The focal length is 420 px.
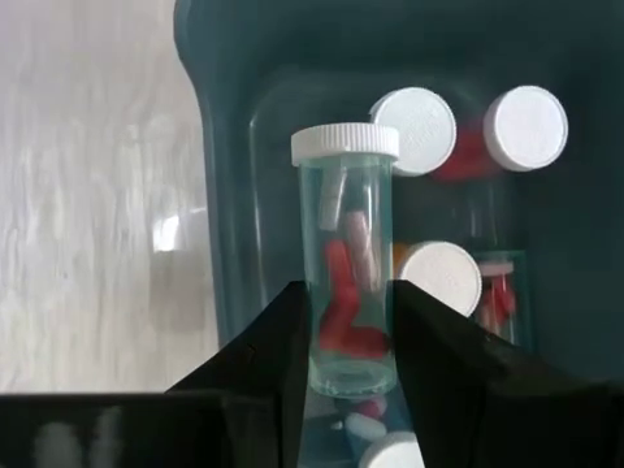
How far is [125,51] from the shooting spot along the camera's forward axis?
0.581 feet

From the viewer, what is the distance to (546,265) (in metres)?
0.175

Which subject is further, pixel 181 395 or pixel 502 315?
pixel 502 315

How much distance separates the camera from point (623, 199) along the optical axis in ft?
0.459

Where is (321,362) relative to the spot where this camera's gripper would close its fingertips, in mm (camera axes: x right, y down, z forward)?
(-10, 11, -13)

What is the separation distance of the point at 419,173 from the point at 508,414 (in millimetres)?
85

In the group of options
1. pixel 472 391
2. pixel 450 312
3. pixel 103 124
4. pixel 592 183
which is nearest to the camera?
pixel 472 391

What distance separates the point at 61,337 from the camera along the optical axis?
0.572 ft

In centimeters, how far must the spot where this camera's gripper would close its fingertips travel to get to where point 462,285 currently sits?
3.9

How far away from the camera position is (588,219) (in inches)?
6.05

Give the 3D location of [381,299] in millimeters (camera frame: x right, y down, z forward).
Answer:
(16, 15, 97)

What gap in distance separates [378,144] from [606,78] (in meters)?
0.102

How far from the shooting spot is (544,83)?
0.538 feet

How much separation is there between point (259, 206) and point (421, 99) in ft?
0.271

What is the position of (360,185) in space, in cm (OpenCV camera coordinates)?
(1.1, -1.1, 9.5)

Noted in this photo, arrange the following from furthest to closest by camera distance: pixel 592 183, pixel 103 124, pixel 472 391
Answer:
pixel 103 124, pixel 592 183, pixel 472 391

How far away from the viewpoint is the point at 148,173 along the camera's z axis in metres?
0.179

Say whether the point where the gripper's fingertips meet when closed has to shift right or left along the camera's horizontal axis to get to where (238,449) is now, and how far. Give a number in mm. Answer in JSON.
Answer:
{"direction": "left", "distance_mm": 19}

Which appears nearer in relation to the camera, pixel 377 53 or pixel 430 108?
pixel 430 108

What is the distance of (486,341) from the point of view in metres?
0.072

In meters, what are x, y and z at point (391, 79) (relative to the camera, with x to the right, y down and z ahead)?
(0.035, -0.067, 0.183)

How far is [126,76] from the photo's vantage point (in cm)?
17.7

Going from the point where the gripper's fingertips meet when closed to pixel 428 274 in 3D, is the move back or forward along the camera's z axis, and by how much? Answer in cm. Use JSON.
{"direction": "forward", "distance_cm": 1.8}

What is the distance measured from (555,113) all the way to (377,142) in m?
0.078

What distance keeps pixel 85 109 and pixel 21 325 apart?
0.302 ft

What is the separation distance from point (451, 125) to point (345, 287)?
0.066m

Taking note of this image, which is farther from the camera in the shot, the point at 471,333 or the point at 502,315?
the point at 502,315
